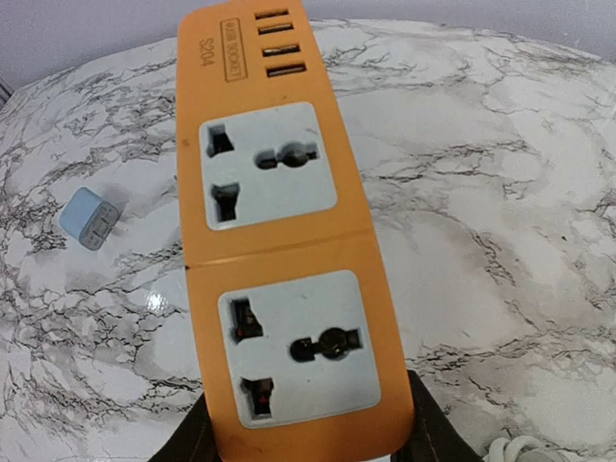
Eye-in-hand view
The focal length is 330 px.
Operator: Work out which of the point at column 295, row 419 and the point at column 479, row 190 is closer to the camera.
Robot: The point at column 295, row 419.
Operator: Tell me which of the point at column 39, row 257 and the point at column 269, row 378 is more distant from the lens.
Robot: The point at column 39, row 257.
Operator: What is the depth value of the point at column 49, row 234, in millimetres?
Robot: Approx. 270 mm.
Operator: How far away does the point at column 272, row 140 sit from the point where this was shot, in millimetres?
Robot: Approx. 89 mm.
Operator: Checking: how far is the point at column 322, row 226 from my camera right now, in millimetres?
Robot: Approx. 82 mm.
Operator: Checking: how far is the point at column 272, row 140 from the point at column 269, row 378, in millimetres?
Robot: Approx. 61 mm.
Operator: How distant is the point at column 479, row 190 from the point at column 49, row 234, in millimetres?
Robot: Approx. 383 mm.
